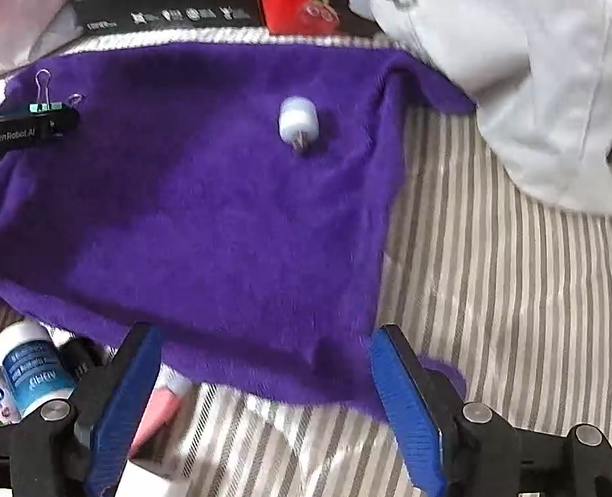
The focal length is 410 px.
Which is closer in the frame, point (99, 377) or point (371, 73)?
point (99, 377)

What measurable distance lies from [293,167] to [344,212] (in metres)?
0.043

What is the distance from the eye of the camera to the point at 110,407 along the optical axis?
7.5cm

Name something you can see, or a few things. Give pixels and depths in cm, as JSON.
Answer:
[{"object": "striped bed", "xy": [557, 339], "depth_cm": 18.2}]

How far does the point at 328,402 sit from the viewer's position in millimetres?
148

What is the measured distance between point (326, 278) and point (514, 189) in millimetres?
130

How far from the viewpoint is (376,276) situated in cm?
17.3

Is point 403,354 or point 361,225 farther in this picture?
point 361,225

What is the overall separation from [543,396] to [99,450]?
19.3 centimetres

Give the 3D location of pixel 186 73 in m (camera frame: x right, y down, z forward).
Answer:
(-0.087, -0.129, 0.271)

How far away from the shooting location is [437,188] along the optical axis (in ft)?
0.757

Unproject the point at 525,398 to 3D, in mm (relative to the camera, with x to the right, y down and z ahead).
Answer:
(109, 75, 171)

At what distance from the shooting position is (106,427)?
71 mm

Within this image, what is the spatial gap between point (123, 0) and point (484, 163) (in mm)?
348

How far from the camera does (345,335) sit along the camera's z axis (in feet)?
0.522

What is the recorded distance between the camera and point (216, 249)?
0.720ft

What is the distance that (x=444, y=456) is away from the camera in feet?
0.231

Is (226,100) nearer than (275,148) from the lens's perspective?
No
